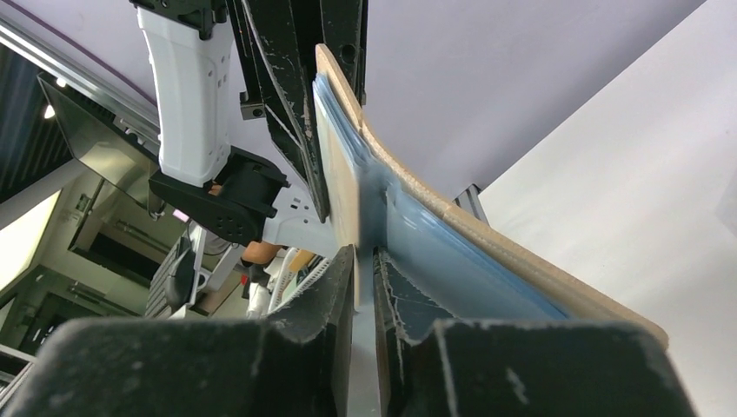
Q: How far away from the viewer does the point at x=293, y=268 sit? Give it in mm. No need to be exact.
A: 1116 millimetres
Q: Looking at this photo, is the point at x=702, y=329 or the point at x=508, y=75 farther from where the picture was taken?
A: The point at x=508, y=75
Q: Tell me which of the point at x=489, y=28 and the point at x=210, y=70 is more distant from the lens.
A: The point at x=489, y=28
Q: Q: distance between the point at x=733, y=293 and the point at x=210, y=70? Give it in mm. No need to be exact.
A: 484 millimetres
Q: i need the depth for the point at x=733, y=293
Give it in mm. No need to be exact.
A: 322 millimetres
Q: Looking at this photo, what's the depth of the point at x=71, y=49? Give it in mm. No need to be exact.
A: 643 millimetres
